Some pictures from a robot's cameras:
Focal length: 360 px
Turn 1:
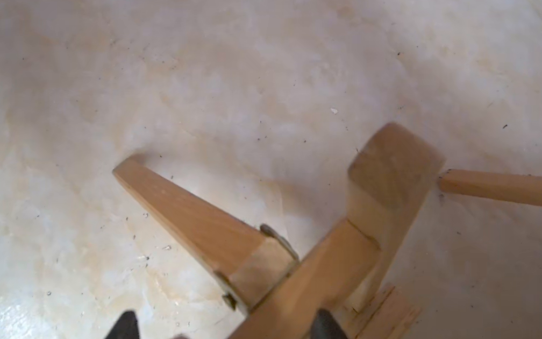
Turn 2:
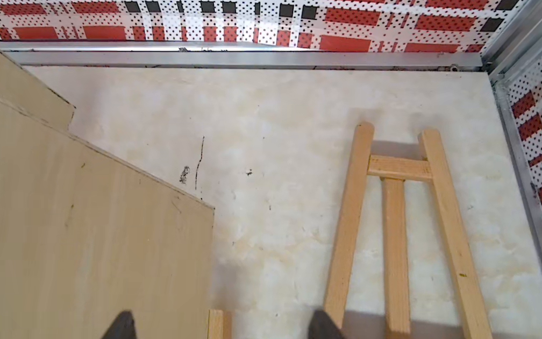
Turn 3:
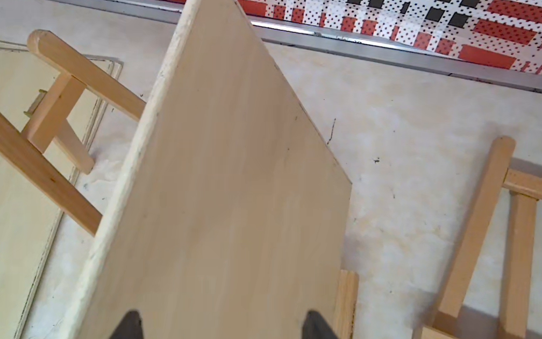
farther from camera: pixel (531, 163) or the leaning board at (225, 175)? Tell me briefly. Pixel (531, 163), by depth.
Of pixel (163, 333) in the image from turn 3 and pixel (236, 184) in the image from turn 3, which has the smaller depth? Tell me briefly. Should be pixel (163, 333) in the image from turn 3.
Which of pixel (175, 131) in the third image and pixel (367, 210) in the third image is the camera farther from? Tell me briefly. Farther: pixel (367, 210) in the third image
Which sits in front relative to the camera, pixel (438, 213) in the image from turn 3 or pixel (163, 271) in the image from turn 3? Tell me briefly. Pixel (163, 271) in the image from turn 3 is closer to the camera.
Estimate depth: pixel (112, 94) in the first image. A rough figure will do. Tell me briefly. That's 31 cm.
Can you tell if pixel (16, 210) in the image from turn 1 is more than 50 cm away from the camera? no
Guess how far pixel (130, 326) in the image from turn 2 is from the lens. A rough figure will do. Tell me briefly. I'd say 9 cm.
